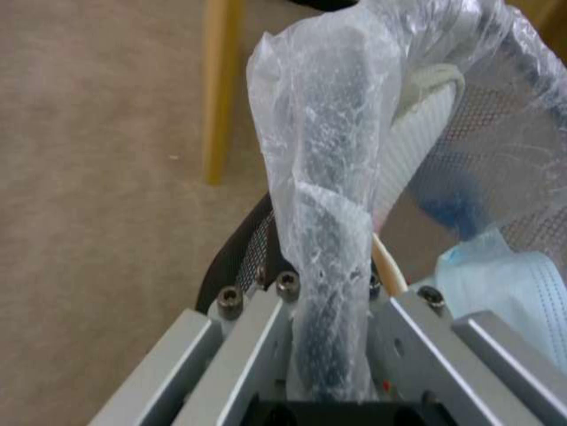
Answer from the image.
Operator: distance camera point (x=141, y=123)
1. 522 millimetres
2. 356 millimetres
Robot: 1.
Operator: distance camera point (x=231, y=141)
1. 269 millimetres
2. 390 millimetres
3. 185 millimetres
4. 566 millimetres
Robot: 4.
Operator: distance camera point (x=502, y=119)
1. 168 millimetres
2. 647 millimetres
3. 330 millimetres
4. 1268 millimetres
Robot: 1.
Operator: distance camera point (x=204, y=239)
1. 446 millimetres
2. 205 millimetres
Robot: 1.
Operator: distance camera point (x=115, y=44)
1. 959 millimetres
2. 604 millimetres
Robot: 2.
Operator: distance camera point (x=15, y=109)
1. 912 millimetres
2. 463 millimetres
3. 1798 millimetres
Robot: 2.
